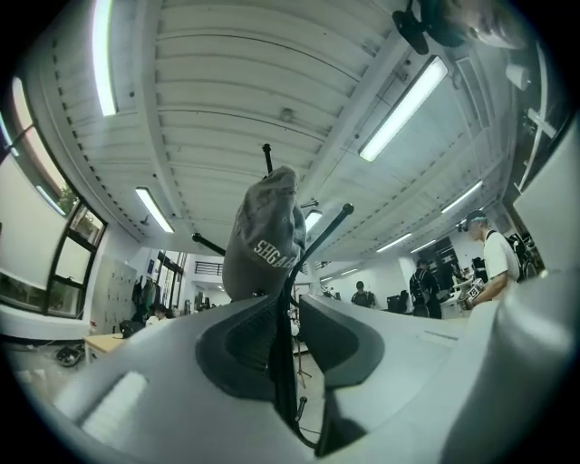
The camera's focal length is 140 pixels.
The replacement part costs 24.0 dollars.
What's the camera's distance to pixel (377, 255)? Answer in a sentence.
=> Pixel (377, 255) appears at a camera distance of 4.66 m.
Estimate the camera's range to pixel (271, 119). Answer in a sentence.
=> The depth of pixel (271, 119) is 1.08 m.
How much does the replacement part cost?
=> The replacement part costs 24.0 dollars.
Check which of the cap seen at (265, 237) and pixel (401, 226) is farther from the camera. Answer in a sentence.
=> Of the cap seen at (265, 237) and pixel (401, 226), the camera is farther from pixel (401, 226).
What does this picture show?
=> A fisheye view from a gripper shows a grey fabric item with lettering on it just beyond the jaws, in a bright workshop-like room with several people in the background.
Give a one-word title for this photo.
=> Workshop
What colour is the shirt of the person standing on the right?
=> The shirt is white.
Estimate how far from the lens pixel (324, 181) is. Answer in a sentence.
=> Pixel (324, 181) lies at roughly 1.86 m from the camera.
